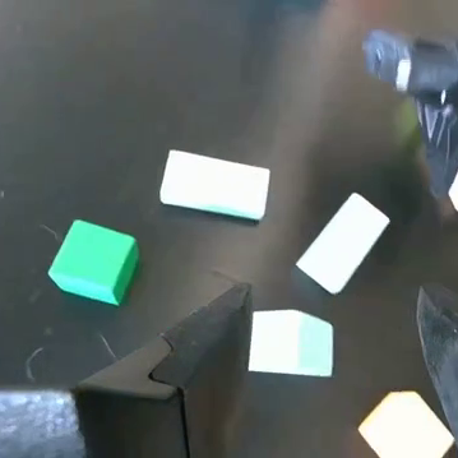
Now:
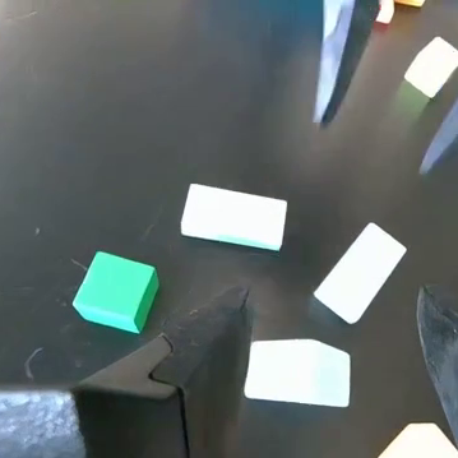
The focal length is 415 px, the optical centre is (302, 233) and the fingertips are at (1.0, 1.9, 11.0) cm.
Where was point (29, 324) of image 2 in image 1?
[2, 295]
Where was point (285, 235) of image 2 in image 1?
[267, 204]
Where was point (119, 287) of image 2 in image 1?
[97, 258]
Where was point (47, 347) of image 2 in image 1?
[21, 319]
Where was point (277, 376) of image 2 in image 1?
[263, 348]
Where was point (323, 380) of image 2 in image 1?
[307, 351]
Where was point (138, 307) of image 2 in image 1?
[117, 279]
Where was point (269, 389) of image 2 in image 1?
[253, 360]
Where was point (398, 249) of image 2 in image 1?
[382, 220]
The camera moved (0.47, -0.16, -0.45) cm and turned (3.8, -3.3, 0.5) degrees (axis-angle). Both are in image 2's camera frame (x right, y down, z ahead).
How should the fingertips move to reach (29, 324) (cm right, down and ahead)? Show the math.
Same point in image 1: (2, 295)
Lens distortion: small
Without the rotation = (2, 295) rotated by (-3.8, 3.3, -0.5) degrees = (34, 323)
Disparity in x = 34 − 29 = 5 px, too small to triangulate
Depth by eye ≈ 21.3 cm
Right of the camera ≈ -14.2 cm
Down from the camera ≈ 4.7 cm
From the fingertips = (right, down, depth) − fingertips = (-14.2, 4.7, 21.3) − (1.0, 1.9, 11.0) = (-15.2, 2.8, 10.3) cm
Would closing now pinch that exact spot? no
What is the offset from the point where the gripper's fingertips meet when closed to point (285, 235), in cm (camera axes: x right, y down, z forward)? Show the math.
Same point in image 1: (267, 204)
Lens distortion: small
Without the rotation = (267, 204) rotated by (-3.8, 3.3, -0.5) degrees = (291, 232)
Disparity in x = 291 − 285 = 6 px, too small to triangulate
Depth by eye ≈ 26.7 cm
Right of the camera = (x − centre x) × depth ÷ focal length = (285 − 302) × 26.7 ÷ 415 = -1.1 cm
Down from the camera = (y − centre y) × depth ÷ focal length = (235 − 233) × 26.7 ÷ 415 = 0.1 cm
From the fingertips = (right, down, depth) − fingertips = (-1.1, 0.1, 26.7) − (1.0, 1.9, 11.0) = (-2.1, -1.8, 15.7) cm
Would closing now pinch that exact spot? no
